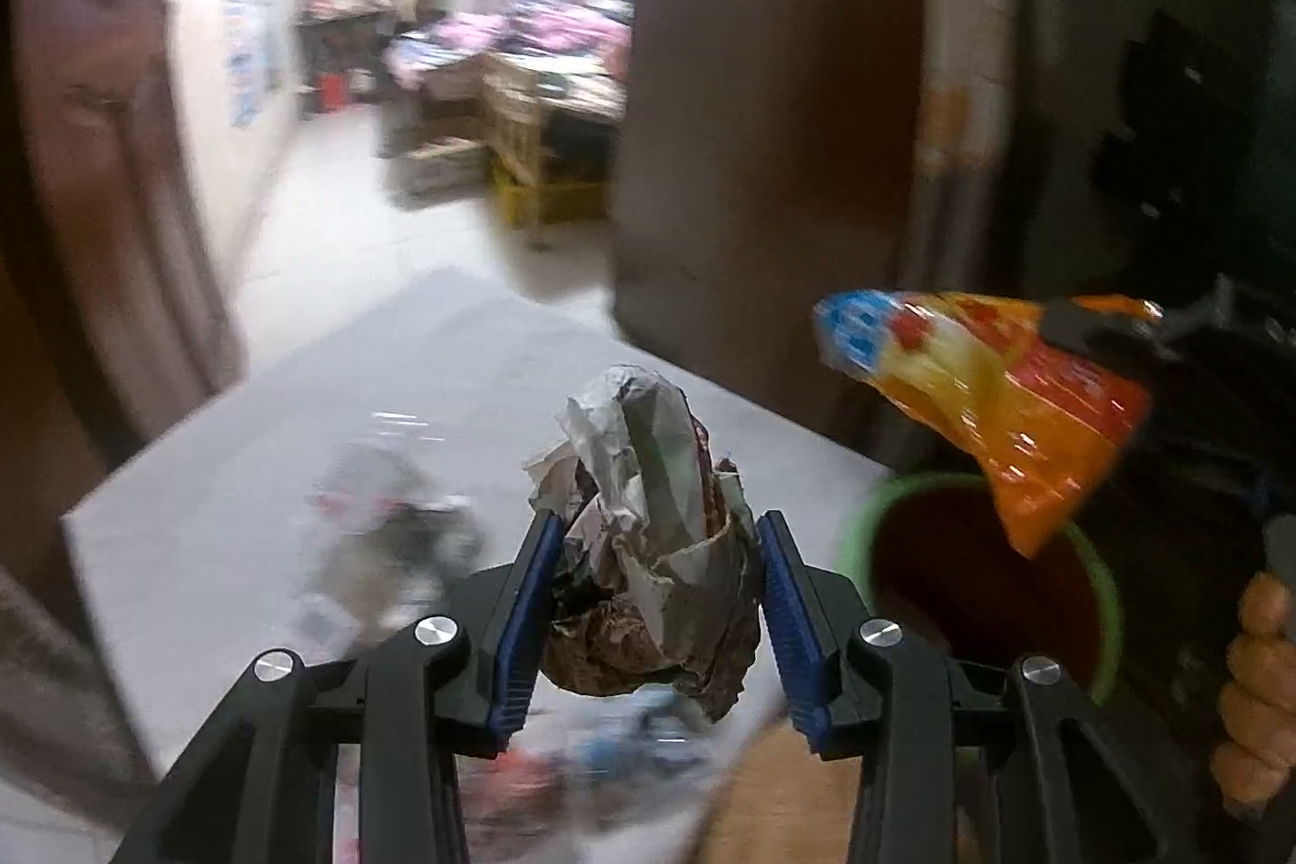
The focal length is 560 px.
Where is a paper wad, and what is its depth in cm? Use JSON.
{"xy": [656, 587], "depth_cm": 9.1}
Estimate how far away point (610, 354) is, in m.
0.516
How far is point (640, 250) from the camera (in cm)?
111.2
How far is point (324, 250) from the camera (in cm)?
153.4
